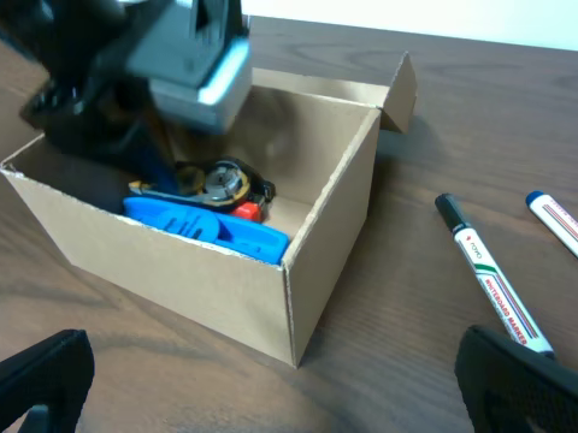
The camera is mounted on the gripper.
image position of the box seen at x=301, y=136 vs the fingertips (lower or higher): higher
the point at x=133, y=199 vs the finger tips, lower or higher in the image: higher
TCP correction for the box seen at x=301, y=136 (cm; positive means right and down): +2.1, -0.7
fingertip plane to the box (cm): 20.2
